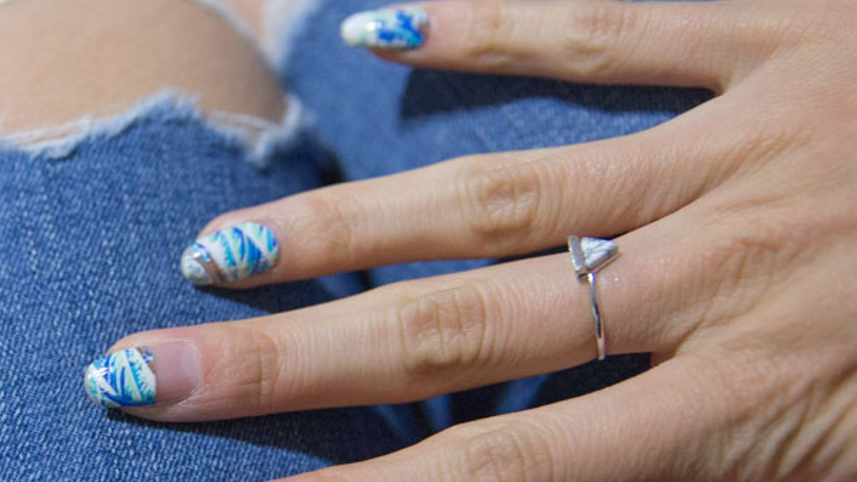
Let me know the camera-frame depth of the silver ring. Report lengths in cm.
14.9
